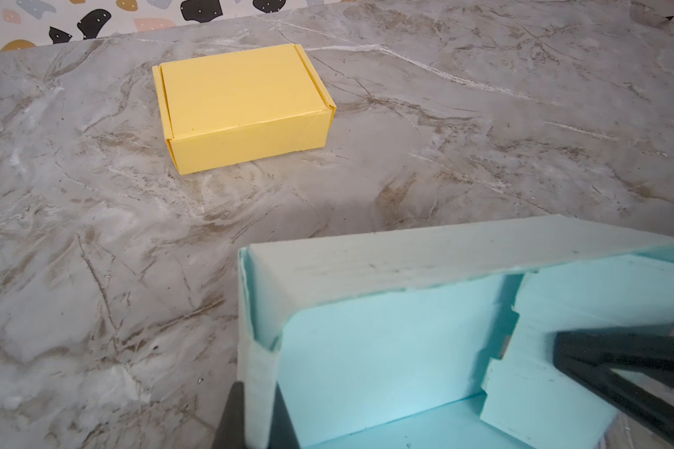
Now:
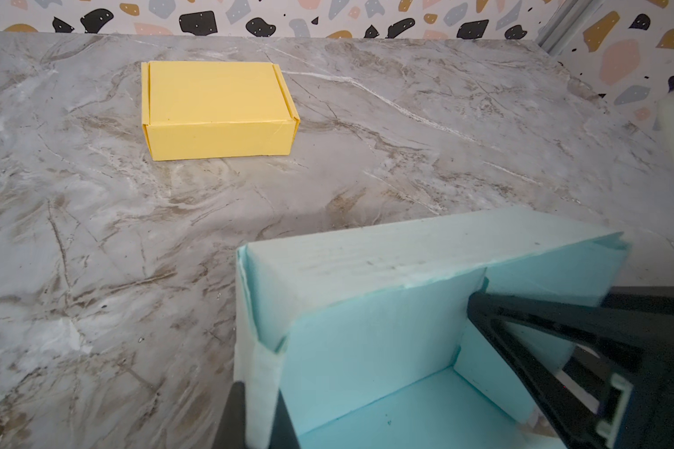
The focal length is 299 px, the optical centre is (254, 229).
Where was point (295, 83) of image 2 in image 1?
[317, 61]
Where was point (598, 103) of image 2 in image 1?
[669, 29]
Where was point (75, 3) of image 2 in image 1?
[69, 7]
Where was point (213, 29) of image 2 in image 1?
[218, 12]
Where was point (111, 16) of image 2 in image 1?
[108, 15]
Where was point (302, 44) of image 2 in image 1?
[318, 14]
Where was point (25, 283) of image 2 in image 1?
[71, 332]
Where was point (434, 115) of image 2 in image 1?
[479, 75]
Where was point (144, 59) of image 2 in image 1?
[151, 59]
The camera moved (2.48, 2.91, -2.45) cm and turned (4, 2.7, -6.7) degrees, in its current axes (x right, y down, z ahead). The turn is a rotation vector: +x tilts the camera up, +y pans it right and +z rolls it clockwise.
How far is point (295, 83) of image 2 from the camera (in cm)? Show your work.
Match in image 1: (317, 61)
Lens distortion: small, but non-square pixels can throw off triangulation
Estimated depth ≈ 41.3 cm
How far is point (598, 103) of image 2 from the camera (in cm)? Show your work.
Match in image 1: (669, 29)
Lens distortion: small, but non-square pixels can throw off triangulation
Estimated depth ≈ 46.5 cm
